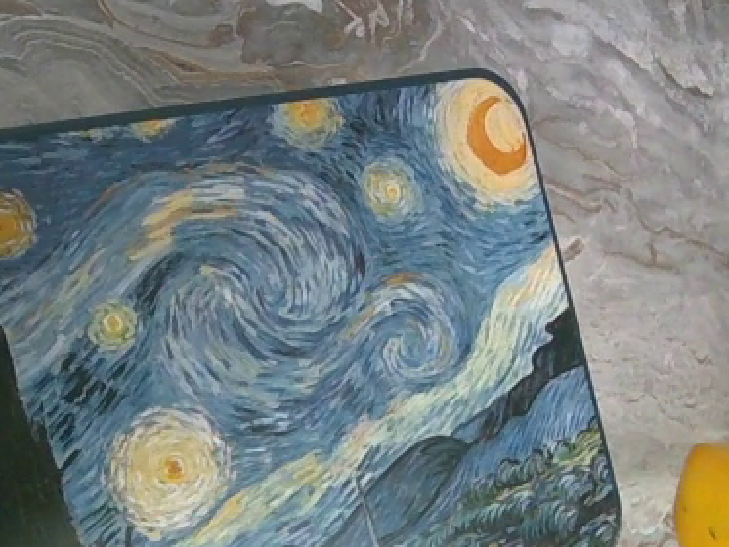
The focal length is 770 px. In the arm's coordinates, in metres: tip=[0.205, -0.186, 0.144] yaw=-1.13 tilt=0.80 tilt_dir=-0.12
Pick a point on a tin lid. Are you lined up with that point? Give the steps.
Tin lid: pixel (233, 362)
Where the gripper would land, going straight down: (145, 452)
Gap right in the picture ≈ 0.017 m
Gap up in the picture ≈ 0.017 m
Picture right, in the arm's axes = (cos(yaw), sin(yaw)) = (cos(-1.13), sin(-1.13)) = (0.427, -0.904)
Picture up, in the arm's axes = (-sin(yaw), cos(yaw)) = (0.904, 0.427)
Move = gap right × picture right + gap up × picture up = 0.017 × (0.427, -0.904) + 0.017 × (0.904, 0.427) = (0.023, -0.008) m
Goal = tip + move = (0.205, -0.186) + (0.023, -0.008) = (0.228, -0.194) m
Length of the move = √(0.023² + (-0.008)²) = 0.024 m
Lined up (within 0.02 m)? 0.024 ≥ 0.02, so no
